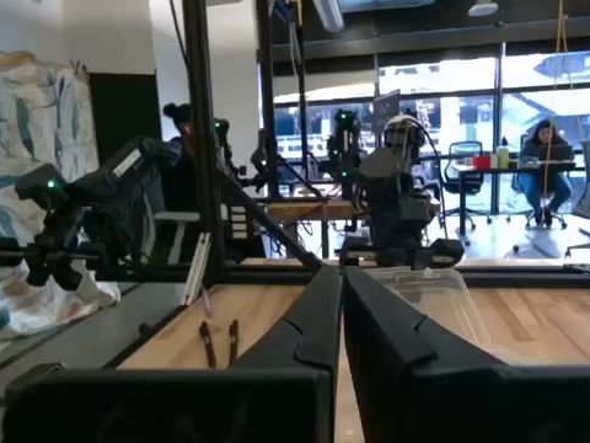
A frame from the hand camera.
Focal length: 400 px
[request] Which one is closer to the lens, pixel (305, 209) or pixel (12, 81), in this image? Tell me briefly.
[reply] Closer: pixel (305, 209)
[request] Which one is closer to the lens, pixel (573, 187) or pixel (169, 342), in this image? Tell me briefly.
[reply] Closer: pixel (169, 342)
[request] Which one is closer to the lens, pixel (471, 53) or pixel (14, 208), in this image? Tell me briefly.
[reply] Closer: pixel (14, 208)
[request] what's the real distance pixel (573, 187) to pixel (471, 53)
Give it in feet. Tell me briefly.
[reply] Looks like 5.9ft.
